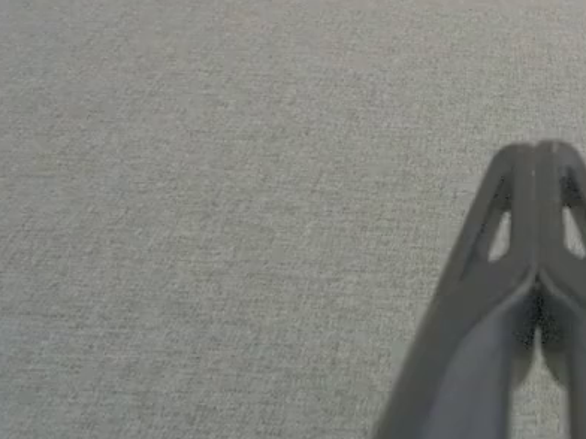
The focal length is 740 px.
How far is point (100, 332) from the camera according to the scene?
253mm

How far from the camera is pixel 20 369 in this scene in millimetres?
248

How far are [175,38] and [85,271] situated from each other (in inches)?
6.03

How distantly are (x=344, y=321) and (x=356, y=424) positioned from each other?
3.5cm

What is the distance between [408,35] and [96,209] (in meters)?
0.17

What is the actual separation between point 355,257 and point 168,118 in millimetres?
117

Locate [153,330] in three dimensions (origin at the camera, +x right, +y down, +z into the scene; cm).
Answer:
(-4.0, 3.3, 25.0)

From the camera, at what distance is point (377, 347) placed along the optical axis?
0.758 feet

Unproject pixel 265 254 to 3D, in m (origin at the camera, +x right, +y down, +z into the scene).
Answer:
(-0.008, 0.011, 0.265)

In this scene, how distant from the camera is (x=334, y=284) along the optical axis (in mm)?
250

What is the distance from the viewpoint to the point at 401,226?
264 millimetres

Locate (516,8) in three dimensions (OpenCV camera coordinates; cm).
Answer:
(12.2, -11.9, 38.9)

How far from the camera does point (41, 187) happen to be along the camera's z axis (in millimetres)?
308

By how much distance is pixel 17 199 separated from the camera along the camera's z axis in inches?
12.00

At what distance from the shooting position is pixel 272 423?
22.1cm

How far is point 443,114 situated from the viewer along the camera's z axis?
12.18 inches

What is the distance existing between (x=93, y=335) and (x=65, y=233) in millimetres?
50
